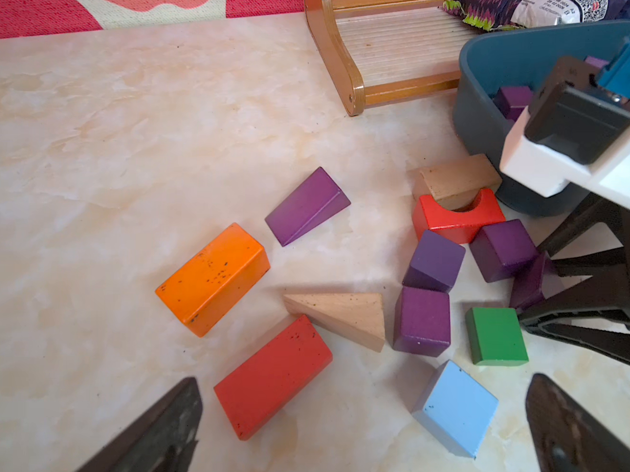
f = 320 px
As seen in the photo, from the gripper the storage bin @ [472, 126] is off to the right.
The correct sideways move for the gripper to line up with the green cube @ [497, 336] is to the right.
Decreasing the gripper's distance from the purple brick @ [533, 280] requires a lateral move to the right.
Toward the purple brick @ [533, 280], the storage bin @ [472, 126] must move in the image in this vertical direction: down.
In this shot, the vertical image direction of the storage bin @ [472, 126] with respect to the green cube @ [497, 336] is up.
